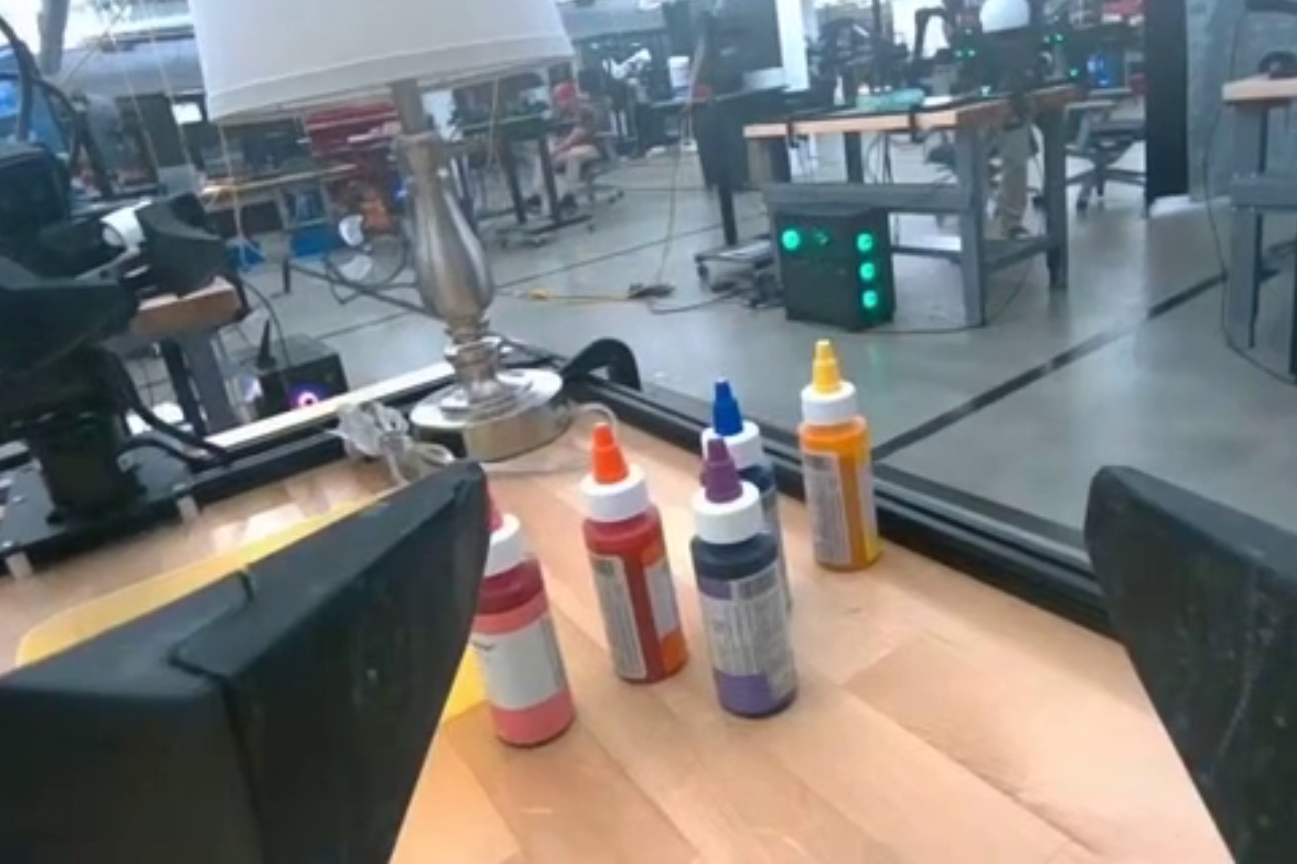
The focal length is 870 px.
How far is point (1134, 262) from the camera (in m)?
4.26
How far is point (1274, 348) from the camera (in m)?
3.01
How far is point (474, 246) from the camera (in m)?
0.68
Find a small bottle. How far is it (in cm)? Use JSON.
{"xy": [744, 606], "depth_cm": 34.6}
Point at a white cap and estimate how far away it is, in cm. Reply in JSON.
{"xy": [620, 501], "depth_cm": 36.9}
